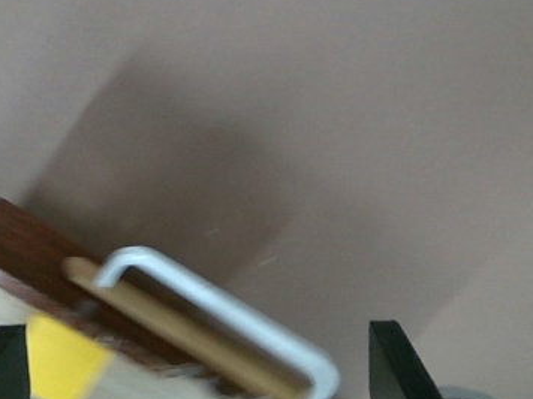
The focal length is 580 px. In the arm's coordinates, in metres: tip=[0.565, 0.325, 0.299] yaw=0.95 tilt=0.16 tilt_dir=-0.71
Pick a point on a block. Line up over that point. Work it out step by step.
Block: pixel (66, 360)
Going straight down, the gripper lands at: (225, 93)
Gap right in the image ≈ -0.092 m
Gap up in the image ≈ -0.125 m
Image right, in the arm's axes = (cos(yaw), sin(yaw)) = (cos(0.95), sin(0.95)) = (0.582, 0.813)
Image up, in the arm's axes = (-sin(yaw), cos(yaw)) = (-0.813, 0.582)
Move = gap right × image right + gap up × image up = -0.092 × (0.582, 0.813) + (-0.125) × (-0.813, 0.582) = (0.048, -0.148) m
Target = tip + move = (0.565, 0.325) + (0.048, -0.148) = (0.613, 0.177) m
Distance to move = √(0.048² + (-0.148)²) = 0.156 m
Lined up before moving (within 0.02 m)? 0.156 ≥ 0.02, so no
